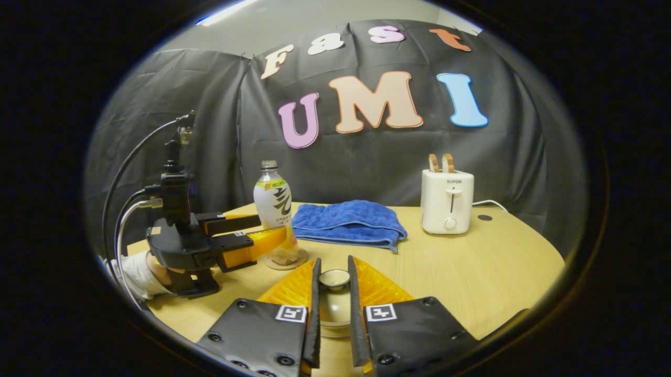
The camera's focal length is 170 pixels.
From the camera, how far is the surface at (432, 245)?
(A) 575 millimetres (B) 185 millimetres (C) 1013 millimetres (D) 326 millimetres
(D) 326 millimetres

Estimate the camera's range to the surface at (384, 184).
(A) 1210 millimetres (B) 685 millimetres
(B) 685 millimetres

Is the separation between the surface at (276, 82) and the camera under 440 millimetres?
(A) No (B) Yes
(A) No

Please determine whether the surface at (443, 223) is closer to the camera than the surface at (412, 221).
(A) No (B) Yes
(B) Yes

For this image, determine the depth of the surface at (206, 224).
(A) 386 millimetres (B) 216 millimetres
(B) 216 millimetres

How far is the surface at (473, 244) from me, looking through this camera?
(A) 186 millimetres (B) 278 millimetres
(B) 278 millimetres

